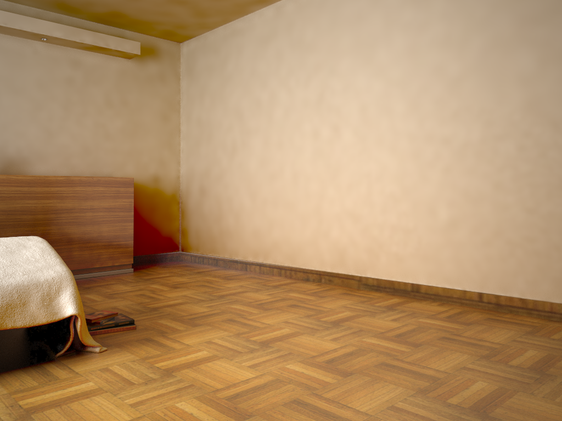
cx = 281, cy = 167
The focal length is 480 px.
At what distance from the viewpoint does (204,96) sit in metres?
5.20

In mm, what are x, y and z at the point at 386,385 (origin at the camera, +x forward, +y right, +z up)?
(1792, 389, -808)

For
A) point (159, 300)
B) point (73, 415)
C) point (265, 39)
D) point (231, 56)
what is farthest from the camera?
point (231, 56)

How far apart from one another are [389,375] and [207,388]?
0.70 meters

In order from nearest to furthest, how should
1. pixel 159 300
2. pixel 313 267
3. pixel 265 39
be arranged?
pixel 159 300
pixel 313 267
pixel 265 39

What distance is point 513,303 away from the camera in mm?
2844

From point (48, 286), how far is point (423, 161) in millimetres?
2382

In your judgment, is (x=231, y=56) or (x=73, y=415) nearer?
(x=73, y=415)

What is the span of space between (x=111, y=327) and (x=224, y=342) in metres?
0.66

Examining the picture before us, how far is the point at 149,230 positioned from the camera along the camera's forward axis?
5188 mm

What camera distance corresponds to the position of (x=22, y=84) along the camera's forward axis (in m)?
4.39

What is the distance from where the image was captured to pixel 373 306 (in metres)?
3.08

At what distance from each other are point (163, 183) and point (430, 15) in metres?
3.31

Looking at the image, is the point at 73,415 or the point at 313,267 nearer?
the point at 73,415

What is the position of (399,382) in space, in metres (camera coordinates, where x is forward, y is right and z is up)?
(1.81, 0.44, -0.81)

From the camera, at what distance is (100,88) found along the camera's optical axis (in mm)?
4897

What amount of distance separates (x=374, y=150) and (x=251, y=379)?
2128 mm

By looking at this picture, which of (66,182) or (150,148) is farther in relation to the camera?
(150,148)

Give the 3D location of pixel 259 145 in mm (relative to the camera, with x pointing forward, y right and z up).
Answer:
(4534, -203, 200)

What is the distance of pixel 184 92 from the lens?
216 inches

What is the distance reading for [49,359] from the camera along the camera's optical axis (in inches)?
83.4

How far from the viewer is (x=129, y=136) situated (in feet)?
16.7

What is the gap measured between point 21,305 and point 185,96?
3.75 metres
